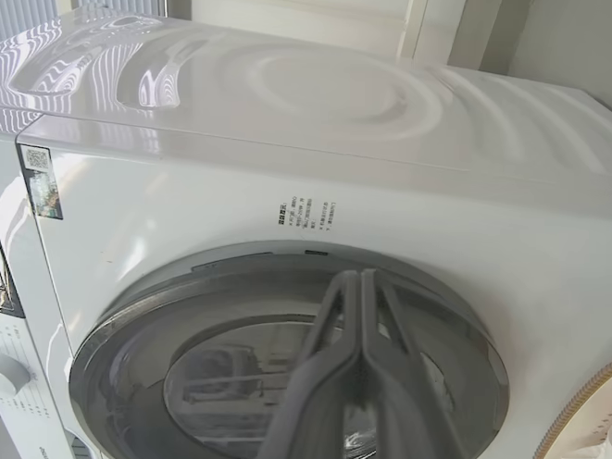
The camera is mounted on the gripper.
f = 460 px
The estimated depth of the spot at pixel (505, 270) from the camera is 0.416 m.
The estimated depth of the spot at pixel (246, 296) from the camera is 0.408 m.
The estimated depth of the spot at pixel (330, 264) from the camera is 0.395 m.
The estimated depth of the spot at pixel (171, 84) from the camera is 0.524 m.
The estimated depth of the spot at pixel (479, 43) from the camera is 1.103 m.
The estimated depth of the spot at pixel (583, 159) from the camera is 0.491 m.
